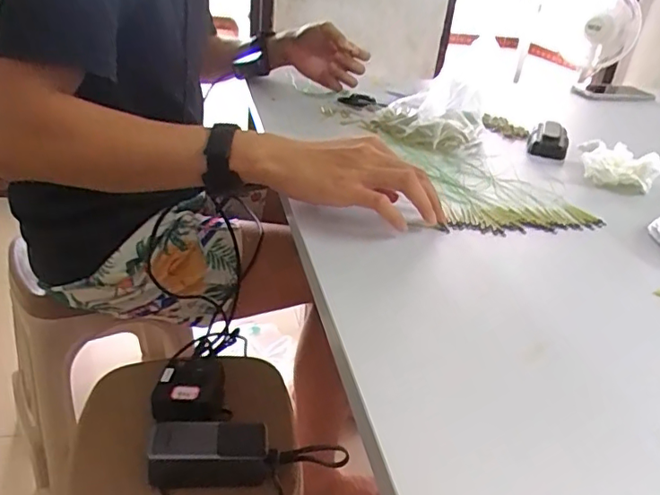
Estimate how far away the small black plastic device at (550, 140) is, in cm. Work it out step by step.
Edge pixels: (527, 141), (568, 141)
Real size: about 6.1 cm
Size in the image = 568 - 527 = 41 px
Focal length: about 540 px
Depth = focal length * real size / size in the image = 540 * 6.1 / 41 = 80.3 cm
